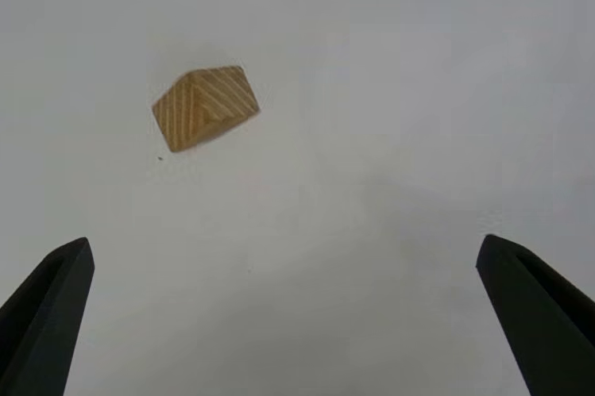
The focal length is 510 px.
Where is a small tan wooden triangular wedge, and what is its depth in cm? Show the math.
Position in the image: (206, 103)
Opposite edges: (158, 123), (248, 84)
Apparent size = √((248 − 158)² + (123 − 84)²) = 98 px
True size ≈ 4.7 cm
Depth = focal length × true size / apparent size = 510 × 4.7 / 98 = 24.5 cm
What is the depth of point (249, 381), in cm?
25.8
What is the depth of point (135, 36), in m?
0.247
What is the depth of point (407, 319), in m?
0.252
